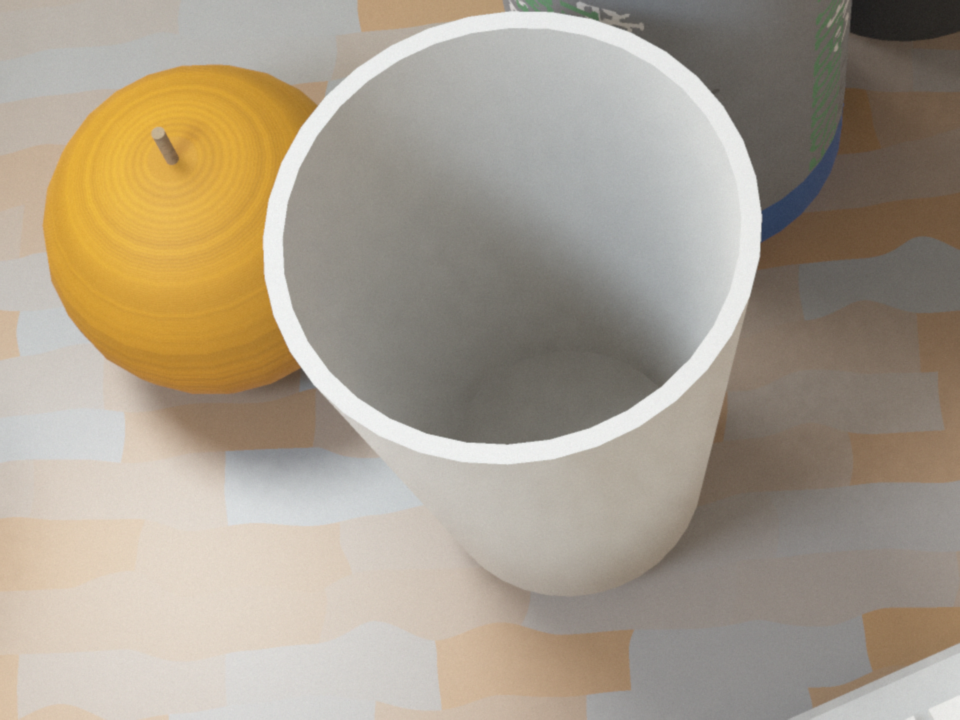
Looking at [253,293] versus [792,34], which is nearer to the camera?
[792,34]

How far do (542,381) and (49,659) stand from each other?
0.371 feet

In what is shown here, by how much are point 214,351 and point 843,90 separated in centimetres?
13.5

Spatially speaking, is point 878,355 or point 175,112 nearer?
point 175,112

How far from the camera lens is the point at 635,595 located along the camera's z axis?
1.343ft

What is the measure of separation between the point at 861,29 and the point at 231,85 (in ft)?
0.453

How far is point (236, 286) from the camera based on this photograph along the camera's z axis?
389 millimetres

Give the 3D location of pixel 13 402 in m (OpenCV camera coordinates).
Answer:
(-0.098, 0.009, 0.442)

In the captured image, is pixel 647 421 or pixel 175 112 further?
pixel 175 112

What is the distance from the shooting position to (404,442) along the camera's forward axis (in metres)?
0.308

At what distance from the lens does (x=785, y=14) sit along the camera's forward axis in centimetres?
35.7

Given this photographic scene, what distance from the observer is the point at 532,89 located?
34.7cm

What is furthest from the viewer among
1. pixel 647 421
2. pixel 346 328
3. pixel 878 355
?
pixel 878 355

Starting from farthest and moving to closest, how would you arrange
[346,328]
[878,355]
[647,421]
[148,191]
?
[878,355] > [148,191] > [346,328] > [647,421]

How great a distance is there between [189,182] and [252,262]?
0.019 metres

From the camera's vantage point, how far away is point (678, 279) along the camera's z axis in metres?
0.375

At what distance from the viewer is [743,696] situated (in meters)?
0.399

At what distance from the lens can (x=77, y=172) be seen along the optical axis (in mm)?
397

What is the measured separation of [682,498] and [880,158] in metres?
0.103

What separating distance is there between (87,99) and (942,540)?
0.209 meters

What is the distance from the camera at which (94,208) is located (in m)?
0.392

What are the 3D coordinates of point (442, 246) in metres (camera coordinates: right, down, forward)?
(-0.007, -0.021, 0.380)

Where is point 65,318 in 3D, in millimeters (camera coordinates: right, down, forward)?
(-88, -9, 448)
